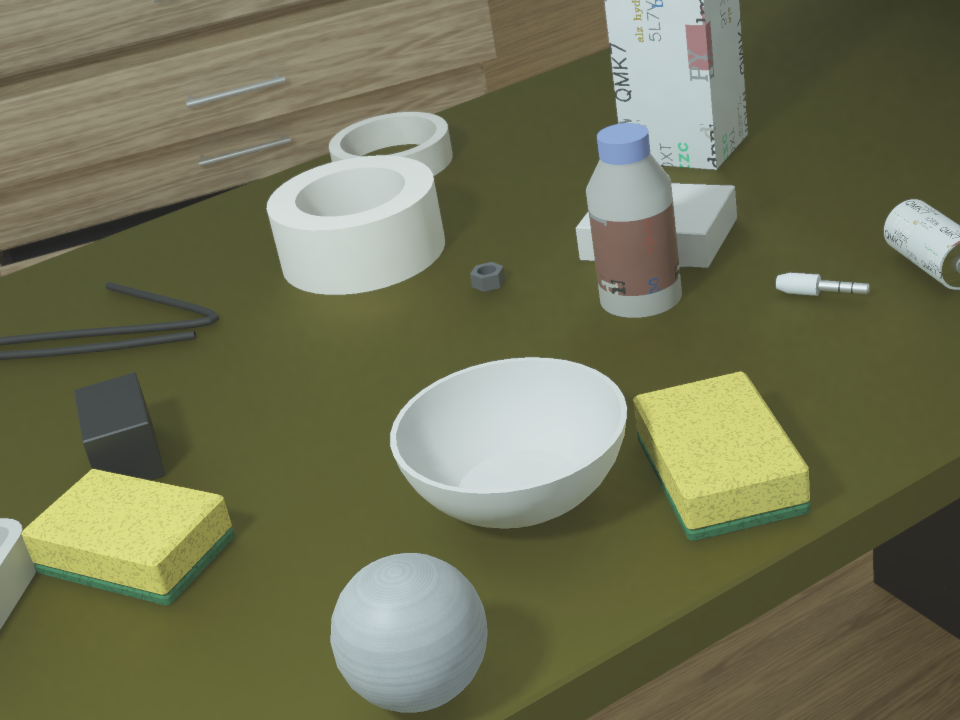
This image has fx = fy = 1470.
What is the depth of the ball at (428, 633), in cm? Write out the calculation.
True span ≈ 6.5 cm
Opposite edges: (331, 633), (487, 633)
Span in the image = 487 − 331 = 156 px
Depth = focal length × true span ÷ span in the image = 1470 × 6.5 ÷ 156 = 61.2 cm
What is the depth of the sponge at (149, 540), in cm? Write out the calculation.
True span ≈ 9.5 cm
Opposite edges: (39, 516), (216, 555)
Span in the image = √((216 − 39)² + (555 − 516)²) = 181 px
Depth = focal length × true span ÷ span in the image = 1470 × 9.5 ÷ 181 = 77.2 cm
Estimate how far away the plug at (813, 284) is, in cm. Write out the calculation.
True span ≈ 5.4 cm
Opposite edges: (776, 282), (869, 288)
Span in the image = √((869 − 776)² + (288 − 282)²) = 93 px
Depth = focal length × true span ÷ span in the image = 1470 × 5.4 ÷ 93 = 85.4 cm
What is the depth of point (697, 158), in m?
1.05
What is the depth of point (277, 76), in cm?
230.7
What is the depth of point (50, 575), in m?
0.75
